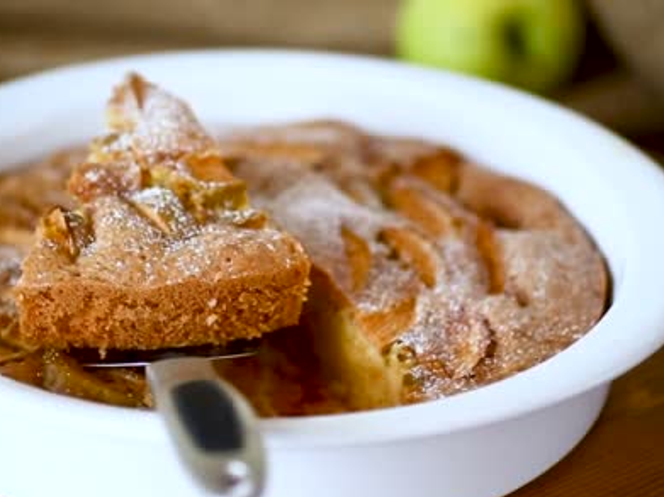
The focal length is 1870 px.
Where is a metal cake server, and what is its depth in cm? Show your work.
Pixel: (204, 418)
Edge pixels: (158, 351), (258, 496)
Size in the image = √((258 − 158)² + (496 − 351)²) = 176 px
Real size ≈ 4.7 cm
Depth = focal length × real size / size in the image = 1870 × 4.7 / 176 = 49.9 cm
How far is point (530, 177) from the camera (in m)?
0.752
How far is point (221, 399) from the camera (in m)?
0.513
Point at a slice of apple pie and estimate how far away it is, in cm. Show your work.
Pixel: (158, 245)
Edge pixels: (36, 241), (301, 248)
Size in the image = √((301 − 36)² + (248 − 241)²) = 265 px
Real size ≈ 8.7 cm
Depth = focal length × real size / size in the image = 1870 × 8.7 / 265 = 61.4 cm
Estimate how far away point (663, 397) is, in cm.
64.8
